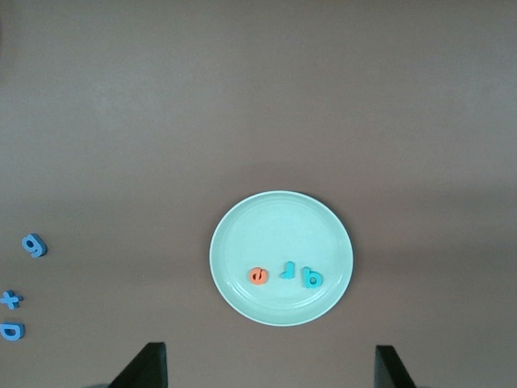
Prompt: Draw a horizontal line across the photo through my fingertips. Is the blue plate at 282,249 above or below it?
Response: In the photo, the blue plate at 282,249 is above the fingertips.

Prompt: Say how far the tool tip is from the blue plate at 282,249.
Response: 35.0 cm, roughly.

